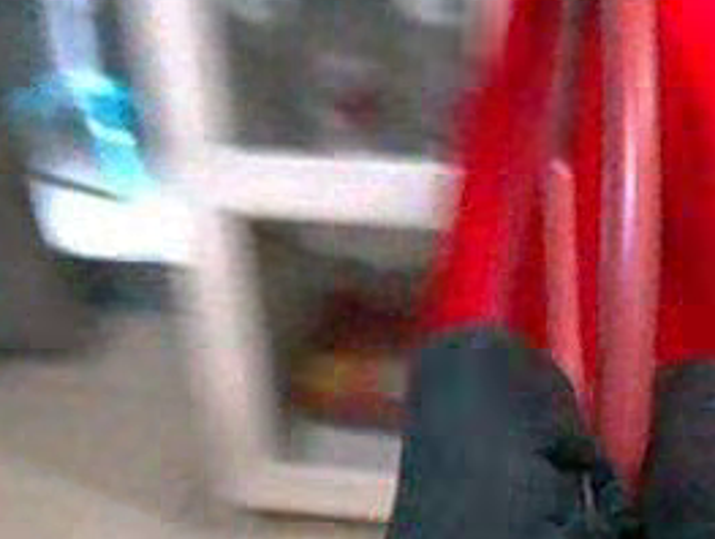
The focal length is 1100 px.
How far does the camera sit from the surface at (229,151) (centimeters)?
102.1 centimeters
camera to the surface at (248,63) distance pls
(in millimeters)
1020 millimeters
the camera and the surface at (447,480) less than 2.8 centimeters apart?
No
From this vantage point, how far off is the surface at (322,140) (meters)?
1.064 meters
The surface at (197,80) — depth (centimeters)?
99.3 centimeters
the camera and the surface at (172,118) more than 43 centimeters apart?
Yes
